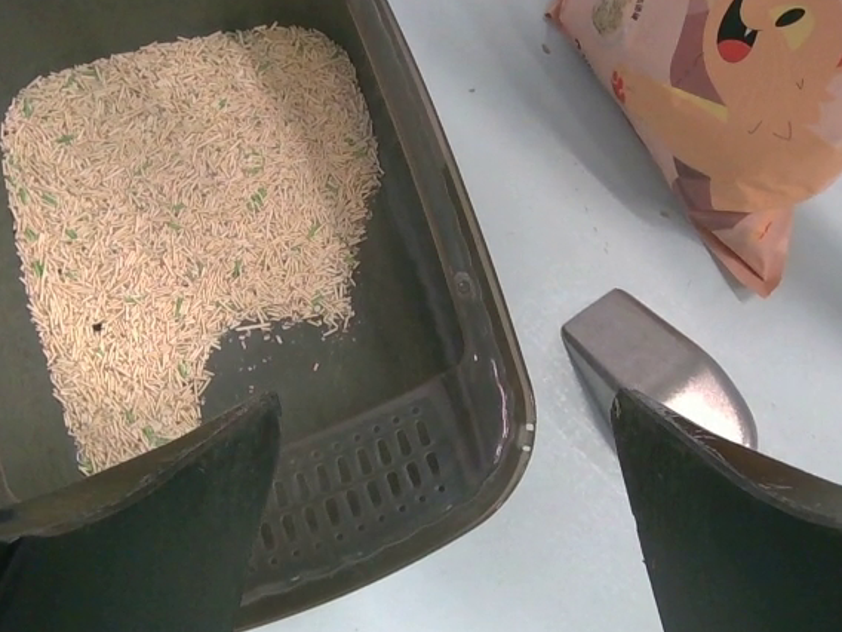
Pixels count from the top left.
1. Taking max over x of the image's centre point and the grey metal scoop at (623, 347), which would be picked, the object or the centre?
the object
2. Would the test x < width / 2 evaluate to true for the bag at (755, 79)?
no
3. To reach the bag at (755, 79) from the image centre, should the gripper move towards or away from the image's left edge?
away from
